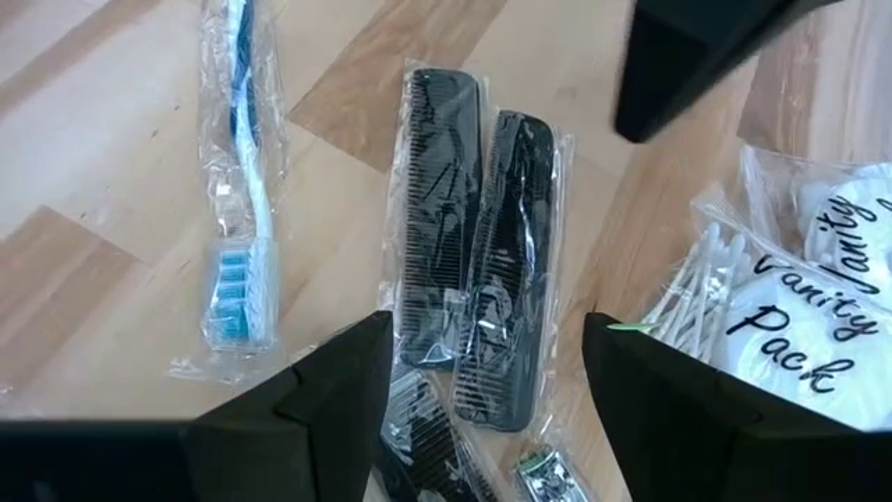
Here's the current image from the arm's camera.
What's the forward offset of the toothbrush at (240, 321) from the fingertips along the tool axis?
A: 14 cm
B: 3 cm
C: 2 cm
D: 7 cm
B
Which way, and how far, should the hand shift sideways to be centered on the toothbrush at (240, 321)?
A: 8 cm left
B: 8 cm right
A
